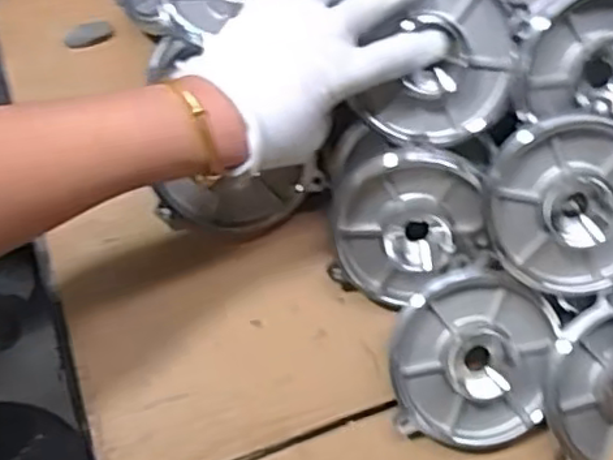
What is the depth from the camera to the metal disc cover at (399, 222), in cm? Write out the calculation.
Opposite edges: (397, 146), (397, 309)
True size parallel to the image plane ≈ 10.4 cm
Size in the image = 309 - 146 = 163 px
Focal length ≈ 770 px
Distance = focal length * true size / size in the image = 770 * 10.4 / 163 = 49.1 cm
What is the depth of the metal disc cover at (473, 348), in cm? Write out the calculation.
Opposite edges: (473, 267), (473, 451)
True size parallel to the image plane ≈ 11.7 cm
Size in the image = 451 - 267 = 184 px
Distance = focal length * true size / size in the image = 770 * 11.7 / 184 = 49.0 cm
